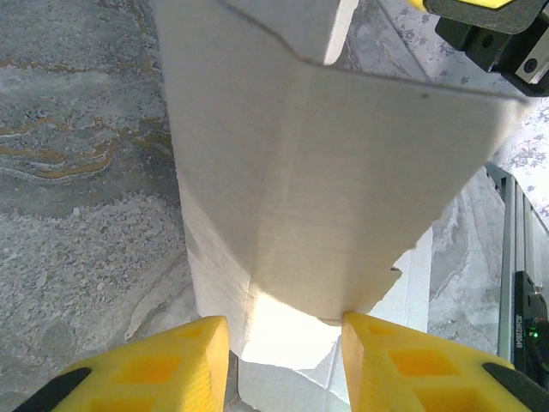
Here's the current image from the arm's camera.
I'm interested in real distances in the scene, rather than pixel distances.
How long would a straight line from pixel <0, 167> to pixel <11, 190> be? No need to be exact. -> About 1 centimetre.
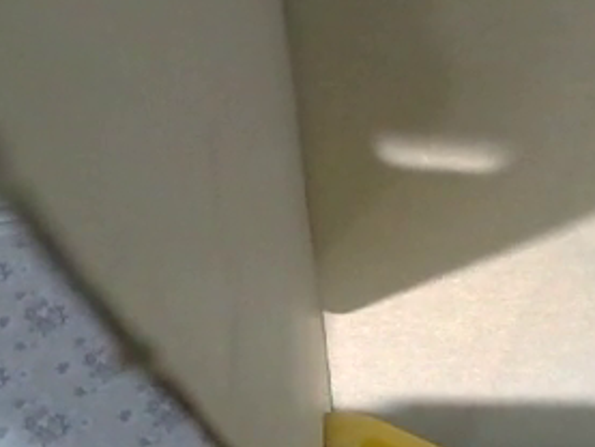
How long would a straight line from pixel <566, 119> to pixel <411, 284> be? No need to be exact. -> About 4 centimetres.
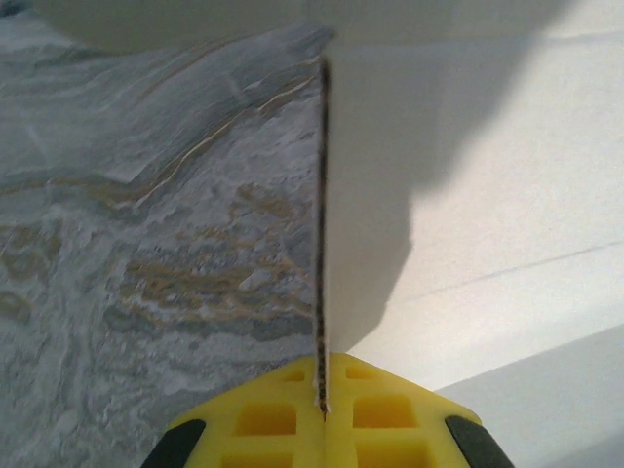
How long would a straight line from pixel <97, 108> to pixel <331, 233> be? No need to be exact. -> About 14 centimetres.
